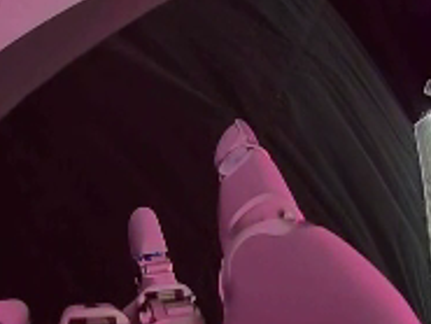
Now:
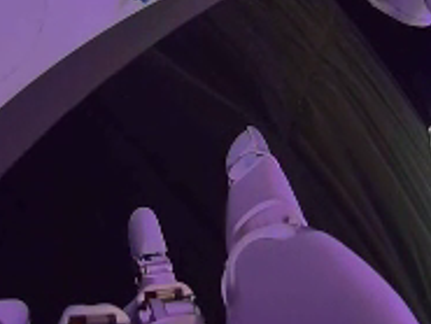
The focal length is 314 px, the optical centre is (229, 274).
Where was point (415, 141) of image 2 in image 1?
[400, 136]
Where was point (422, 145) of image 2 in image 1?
[407, 141]
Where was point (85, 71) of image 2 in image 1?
[51, 49]
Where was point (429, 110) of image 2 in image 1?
[415, 107]
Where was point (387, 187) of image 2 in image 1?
[370, 181]
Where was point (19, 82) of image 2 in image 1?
out of view
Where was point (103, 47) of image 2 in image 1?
[71, 26]
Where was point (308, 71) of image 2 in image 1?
[292, 62]
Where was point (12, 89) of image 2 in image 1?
out of view
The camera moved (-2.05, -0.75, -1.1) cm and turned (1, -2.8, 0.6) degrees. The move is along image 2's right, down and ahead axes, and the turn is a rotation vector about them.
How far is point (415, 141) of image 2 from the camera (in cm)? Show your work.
In image 1: (400, 136)
Lens distortion: too large to triangulate
Depth by eye ≈ 192.0 cm
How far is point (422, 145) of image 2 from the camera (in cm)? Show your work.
In image 1: (407, 141)
Lens distortion: too large to triangulate
Depth by eye ≈ 199.9 cm
